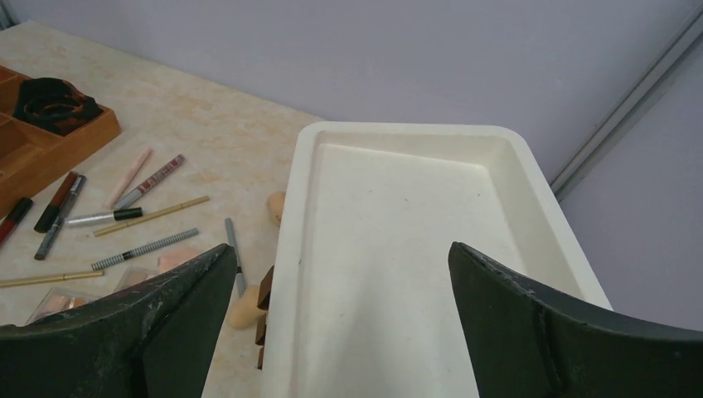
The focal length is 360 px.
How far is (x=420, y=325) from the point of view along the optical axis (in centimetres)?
22.2

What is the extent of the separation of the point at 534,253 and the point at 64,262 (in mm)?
528

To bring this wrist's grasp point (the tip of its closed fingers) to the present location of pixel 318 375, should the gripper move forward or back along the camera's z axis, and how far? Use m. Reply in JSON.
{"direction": "forward", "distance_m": 0.047}

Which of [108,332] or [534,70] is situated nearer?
[108,332]

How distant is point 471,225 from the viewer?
28.5 centimetres

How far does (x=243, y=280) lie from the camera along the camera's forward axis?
1.553 feet

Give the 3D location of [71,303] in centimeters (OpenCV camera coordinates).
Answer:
(-32.1, 11.7, 40.5)

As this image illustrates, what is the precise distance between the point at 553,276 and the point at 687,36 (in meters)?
0.473

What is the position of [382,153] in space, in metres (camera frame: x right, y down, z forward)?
(0.028, -0.043, 0.324)

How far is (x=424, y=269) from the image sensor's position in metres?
0.249

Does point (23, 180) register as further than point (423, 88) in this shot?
No

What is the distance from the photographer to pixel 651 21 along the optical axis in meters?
0.489

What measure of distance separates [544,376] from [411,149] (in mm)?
262

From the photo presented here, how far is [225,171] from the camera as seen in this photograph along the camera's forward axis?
593mm

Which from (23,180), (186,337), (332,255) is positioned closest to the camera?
(186,337)

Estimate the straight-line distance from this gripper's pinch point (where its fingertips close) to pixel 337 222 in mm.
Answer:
113

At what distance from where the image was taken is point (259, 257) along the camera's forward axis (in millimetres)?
500

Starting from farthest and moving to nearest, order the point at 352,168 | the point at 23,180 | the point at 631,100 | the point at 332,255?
1. the point at 631,100
2. the point at 23,180
3. the point at 352,168
4. the point at 332,255

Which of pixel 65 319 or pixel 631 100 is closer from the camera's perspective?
pixel 65 319

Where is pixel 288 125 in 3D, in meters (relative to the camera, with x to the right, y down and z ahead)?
(-0.125, -0.148, 0.701)

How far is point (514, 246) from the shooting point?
279mm

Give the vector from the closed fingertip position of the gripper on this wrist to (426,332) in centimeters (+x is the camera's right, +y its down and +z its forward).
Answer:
(5.0, 6.0, 7.1)

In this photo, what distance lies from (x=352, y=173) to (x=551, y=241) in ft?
0.511

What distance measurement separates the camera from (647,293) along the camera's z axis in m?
0.422

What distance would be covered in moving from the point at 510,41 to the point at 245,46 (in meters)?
0.468

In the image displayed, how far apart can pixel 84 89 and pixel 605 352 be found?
0.836 m

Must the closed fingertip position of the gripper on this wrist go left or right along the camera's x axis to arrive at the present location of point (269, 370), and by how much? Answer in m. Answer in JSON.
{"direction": "left", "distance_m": 0.039}
